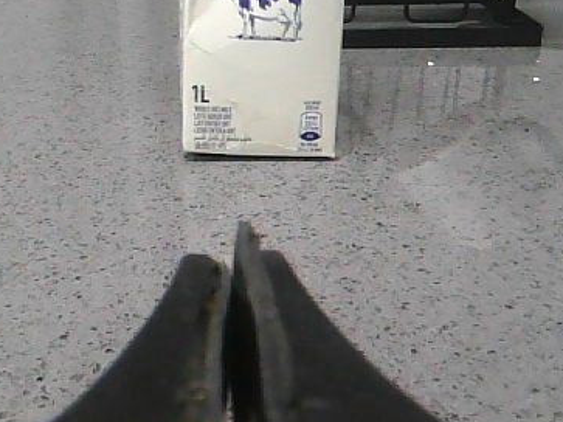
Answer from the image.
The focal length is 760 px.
camera range to point (x=241, y=101): 35.1 cm
point (x=182, y=176) distance from viewpoint: 35.3 cm
distance camera to point (x=321, y=404): 7.6 cm
